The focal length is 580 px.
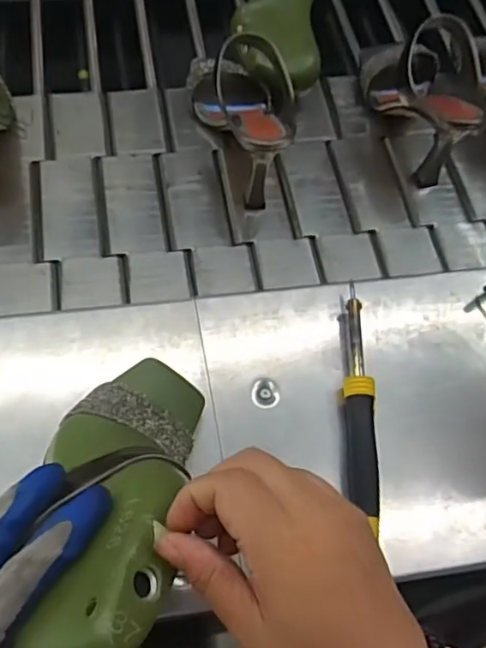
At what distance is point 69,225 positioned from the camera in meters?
0.574

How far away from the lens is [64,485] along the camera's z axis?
0.994 ft

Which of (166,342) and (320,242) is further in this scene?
(320,242)

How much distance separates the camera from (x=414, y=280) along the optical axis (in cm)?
54.3

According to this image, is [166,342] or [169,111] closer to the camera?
[166,342]

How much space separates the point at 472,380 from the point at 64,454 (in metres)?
0.339

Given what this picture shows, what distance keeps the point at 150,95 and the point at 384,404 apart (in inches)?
17.48

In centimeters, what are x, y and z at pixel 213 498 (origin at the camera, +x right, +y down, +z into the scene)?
(-1.2, 7.4, 24.4)

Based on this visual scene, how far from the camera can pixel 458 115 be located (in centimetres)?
60.0

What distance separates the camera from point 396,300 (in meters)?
0.527

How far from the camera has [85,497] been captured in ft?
0.883

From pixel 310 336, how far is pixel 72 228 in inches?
10.24

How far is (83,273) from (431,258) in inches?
13.79

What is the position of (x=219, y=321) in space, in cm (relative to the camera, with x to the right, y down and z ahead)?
(-2.0, -0.2, 49.3)

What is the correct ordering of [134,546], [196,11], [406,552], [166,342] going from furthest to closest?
1. [196,11]
2. [166,342]
3. [406,552]
4. [134,546]

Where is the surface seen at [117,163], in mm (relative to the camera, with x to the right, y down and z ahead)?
(-135, -171, 624)

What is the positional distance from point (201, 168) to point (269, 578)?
19.49 inches

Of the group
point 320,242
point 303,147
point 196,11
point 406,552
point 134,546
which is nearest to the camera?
point 134,546

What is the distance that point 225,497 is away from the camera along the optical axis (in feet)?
0.787

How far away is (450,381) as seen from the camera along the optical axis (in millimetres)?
499

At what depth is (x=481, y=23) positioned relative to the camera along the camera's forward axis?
85.4 centimetres

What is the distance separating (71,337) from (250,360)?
14.7 centimetres
